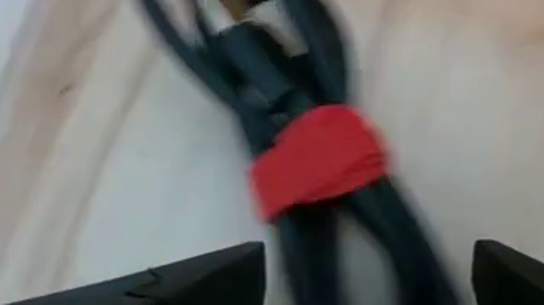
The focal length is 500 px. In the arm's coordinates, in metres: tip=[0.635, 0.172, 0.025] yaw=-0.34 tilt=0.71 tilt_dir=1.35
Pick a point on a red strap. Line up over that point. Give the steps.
Red strap: at (325, 158)
Spot straight below the gripper: (369, 275)
Gap right in the picture ≈ -0.007 m
Gap up in the picture ≈ 0.018 m
Picture right, in the arm's axes = (cos(yaw), sin(yaw)) = (cos(-0.34), sin(-0.34)) = (0.943, -0.333)
Picture up, in the arm's axes = (-sin(yaw), cos(yaw)) = (0.333, 0.943)
Move = gap right × picture right + gap up × picture up = -0.007 × (0.943, -0.333) + 0.018 × (0.333, 0.943) = (-0.001, 0.019) m
Goal = tip + move = (0.635, 0.172) + (-0.001, 0.019) = (0.634, 0.191) m
Distance to move = √((-0.001)² + 0.019²) = 0.019 m
Lined up already (within 0.02 m)? 0.019 < 0.02, so yes
